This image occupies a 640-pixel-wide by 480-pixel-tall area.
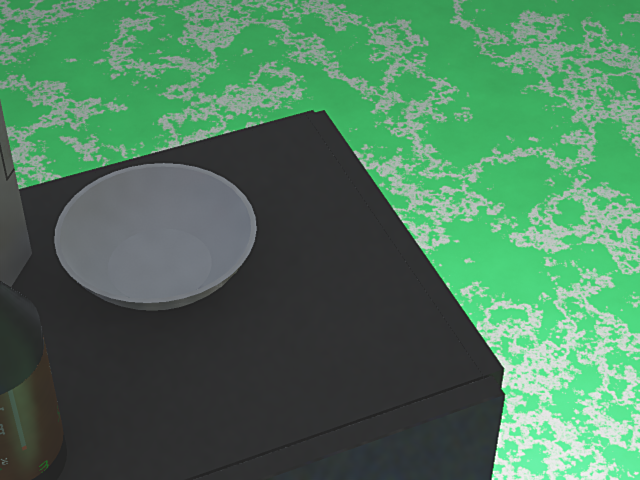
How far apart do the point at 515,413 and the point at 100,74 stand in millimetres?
773

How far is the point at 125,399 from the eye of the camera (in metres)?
0.688

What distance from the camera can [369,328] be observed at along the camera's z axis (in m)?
0.724

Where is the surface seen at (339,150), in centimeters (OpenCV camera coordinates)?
(1.2, -5.6, 83.0)

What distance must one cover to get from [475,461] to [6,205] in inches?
11.43

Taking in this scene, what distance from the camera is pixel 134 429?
2.211 ft

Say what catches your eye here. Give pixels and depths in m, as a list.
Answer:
- bowl [155,235]: 0.769 m

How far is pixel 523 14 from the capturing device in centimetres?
192.5

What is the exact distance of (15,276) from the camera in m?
0.746

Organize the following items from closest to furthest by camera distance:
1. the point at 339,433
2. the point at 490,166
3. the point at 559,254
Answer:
1. the point at 339,433
2. the point at 559,254
3. the point at 490,166

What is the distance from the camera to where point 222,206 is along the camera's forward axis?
763 millimetres

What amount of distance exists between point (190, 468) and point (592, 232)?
1028 mm

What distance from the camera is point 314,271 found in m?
0.755

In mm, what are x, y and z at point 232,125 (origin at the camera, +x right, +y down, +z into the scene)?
(-115, -150, 1740)

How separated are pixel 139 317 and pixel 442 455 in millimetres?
181

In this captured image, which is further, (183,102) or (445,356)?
(183,102)

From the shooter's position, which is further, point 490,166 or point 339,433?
point 490,166

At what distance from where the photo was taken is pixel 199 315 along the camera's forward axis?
73.0cm
